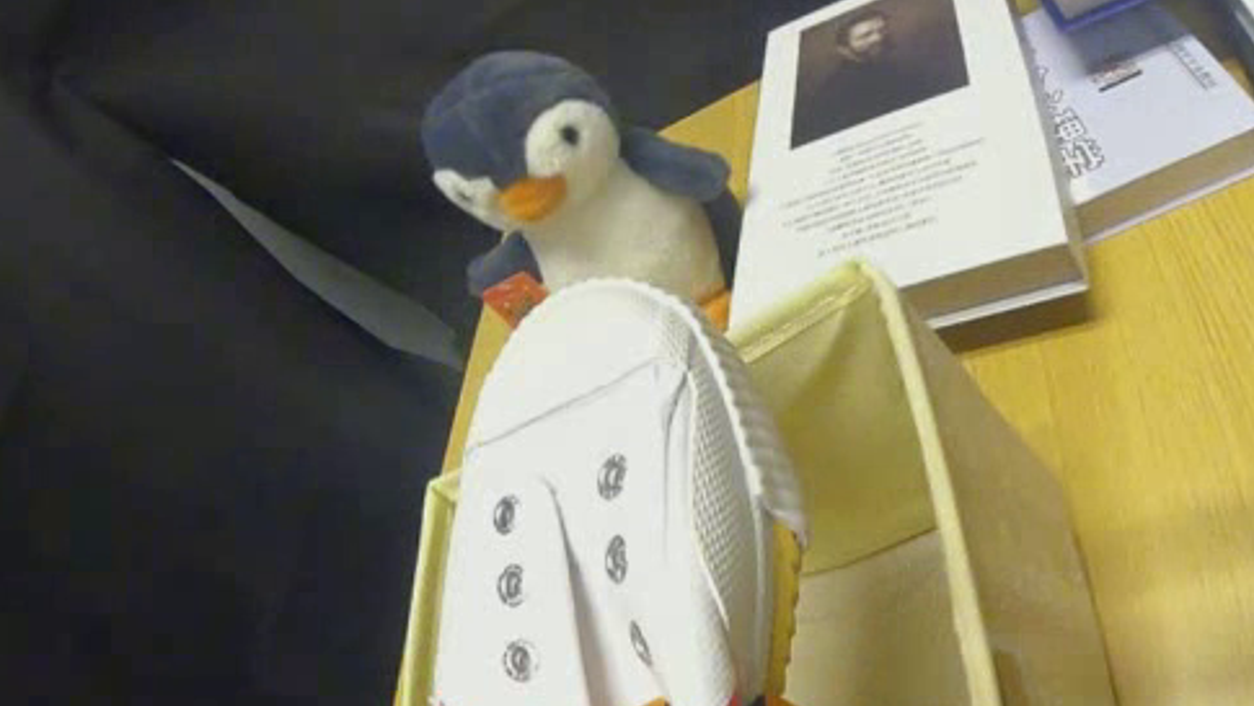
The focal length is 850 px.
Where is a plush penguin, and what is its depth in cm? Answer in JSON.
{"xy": [603, 197], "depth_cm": 44.3}
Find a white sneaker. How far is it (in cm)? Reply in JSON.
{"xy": [593, 534], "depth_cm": 15.7}
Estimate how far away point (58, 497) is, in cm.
63.1
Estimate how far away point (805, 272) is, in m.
0.393
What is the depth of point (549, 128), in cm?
39.6
